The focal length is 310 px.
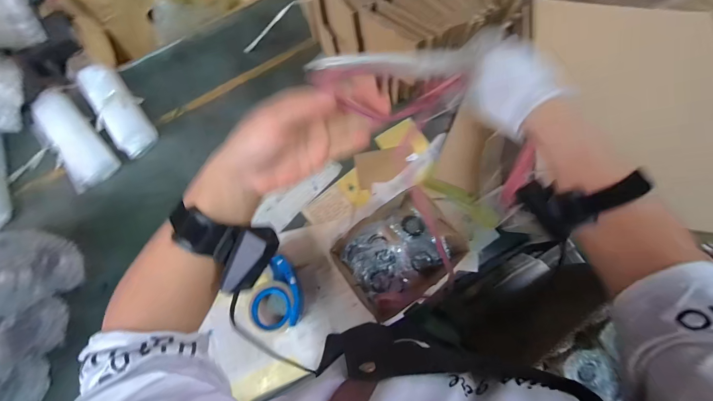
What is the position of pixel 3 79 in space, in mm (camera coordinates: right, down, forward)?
(-724, -248, 631)

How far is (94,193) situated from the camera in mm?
696

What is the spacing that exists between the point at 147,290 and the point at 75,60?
1.05m

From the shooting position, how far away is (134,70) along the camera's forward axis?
2.426ft

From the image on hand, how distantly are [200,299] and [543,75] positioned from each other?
405 mm

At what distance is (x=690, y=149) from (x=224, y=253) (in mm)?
777

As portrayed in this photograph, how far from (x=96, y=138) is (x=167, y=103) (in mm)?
188

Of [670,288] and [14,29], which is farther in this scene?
[14,29]

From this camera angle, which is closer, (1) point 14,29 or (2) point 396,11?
(2) point 396,11

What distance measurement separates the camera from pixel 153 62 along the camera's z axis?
0.76m

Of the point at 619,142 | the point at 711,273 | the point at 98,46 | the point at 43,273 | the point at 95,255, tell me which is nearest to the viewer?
the point at 711,273

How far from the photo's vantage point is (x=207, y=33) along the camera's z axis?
79.9 cm

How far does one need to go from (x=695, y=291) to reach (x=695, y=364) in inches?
2.16

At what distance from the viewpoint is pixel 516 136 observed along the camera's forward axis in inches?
11.59

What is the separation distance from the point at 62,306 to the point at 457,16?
0.91 meters

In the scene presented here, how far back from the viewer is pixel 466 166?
2.124 feet

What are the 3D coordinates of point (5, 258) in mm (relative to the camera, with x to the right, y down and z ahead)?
(-582, 96, 511)

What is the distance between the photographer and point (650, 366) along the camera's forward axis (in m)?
0.24

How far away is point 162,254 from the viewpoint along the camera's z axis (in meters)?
0.29

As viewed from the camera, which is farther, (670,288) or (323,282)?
(323,282)

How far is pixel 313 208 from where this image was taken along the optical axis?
65.2cm

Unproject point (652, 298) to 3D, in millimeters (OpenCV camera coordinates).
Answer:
(251, 83, 261)

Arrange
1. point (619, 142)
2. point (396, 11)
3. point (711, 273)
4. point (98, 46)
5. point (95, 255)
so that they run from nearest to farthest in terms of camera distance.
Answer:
point (711, 273)
point (396, 11)
point (619, 142)
point (95, 255)
point (98, 46)
